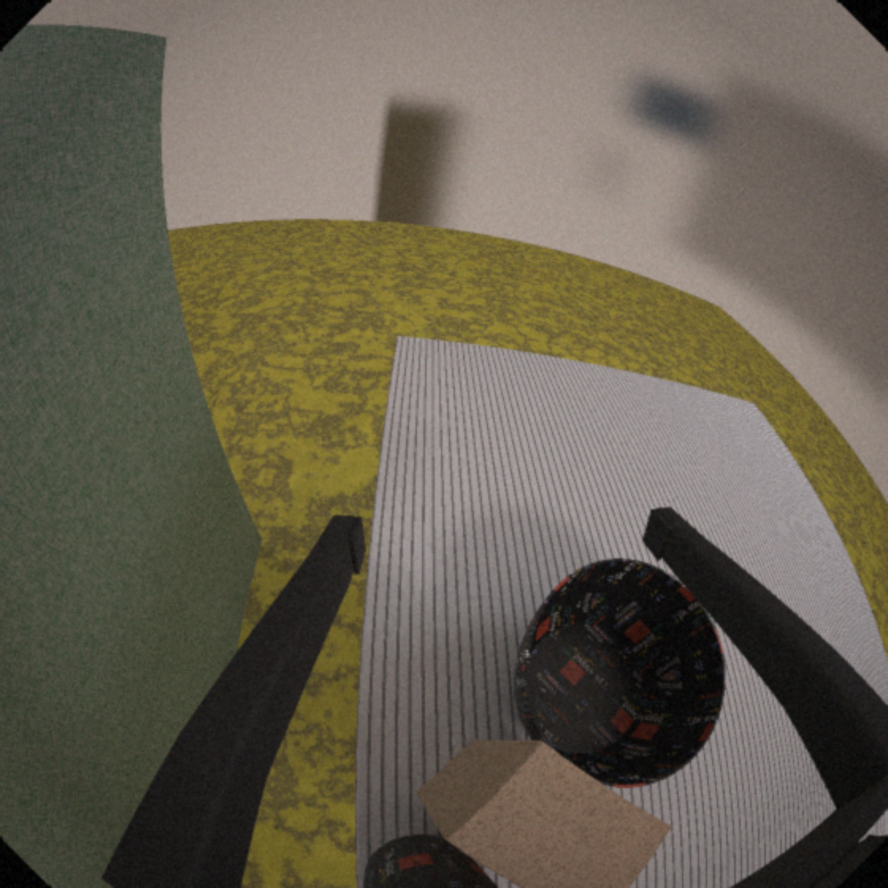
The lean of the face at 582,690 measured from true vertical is 90 deg.
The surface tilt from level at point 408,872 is 90 deg.
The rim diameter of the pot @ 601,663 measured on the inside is 14.2 centimeters.
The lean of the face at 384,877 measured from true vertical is 0 deg.
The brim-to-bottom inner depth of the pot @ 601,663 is 6.9 centimeters.
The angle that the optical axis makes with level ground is 45 deg.
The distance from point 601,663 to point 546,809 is 17.0 centimeters.
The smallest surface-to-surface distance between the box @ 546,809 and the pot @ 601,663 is 0.8 centimeters.
